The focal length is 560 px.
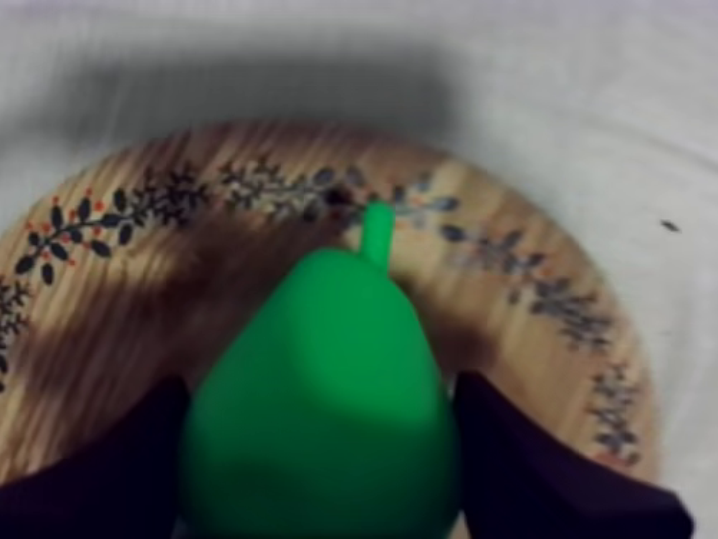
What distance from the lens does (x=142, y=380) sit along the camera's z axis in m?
0.184

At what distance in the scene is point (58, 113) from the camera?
17.5 cm

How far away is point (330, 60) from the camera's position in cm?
18.4

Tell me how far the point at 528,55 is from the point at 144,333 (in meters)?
0.172

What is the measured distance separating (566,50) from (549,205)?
0.203ft

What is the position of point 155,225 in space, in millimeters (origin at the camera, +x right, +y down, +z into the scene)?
(-67, -14, 175)

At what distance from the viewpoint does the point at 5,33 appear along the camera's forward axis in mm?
169

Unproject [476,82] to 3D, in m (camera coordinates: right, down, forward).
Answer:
(0.043, -0.067, 0.190)

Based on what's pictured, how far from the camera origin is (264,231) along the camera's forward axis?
180 mm

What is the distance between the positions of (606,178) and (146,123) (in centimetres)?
17.1

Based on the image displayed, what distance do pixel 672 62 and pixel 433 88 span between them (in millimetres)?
111

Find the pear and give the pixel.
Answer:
[318,409]

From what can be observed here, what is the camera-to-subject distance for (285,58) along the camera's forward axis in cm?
18.3

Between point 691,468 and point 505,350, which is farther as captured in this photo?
point 691,468

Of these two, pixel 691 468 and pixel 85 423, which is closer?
pixel 85 423

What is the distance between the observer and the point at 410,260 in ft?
0.608

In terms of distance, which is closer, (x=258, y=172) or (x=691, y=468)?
(x=258, y=172)

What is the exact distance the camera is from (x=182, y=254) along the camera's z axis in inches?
7.02
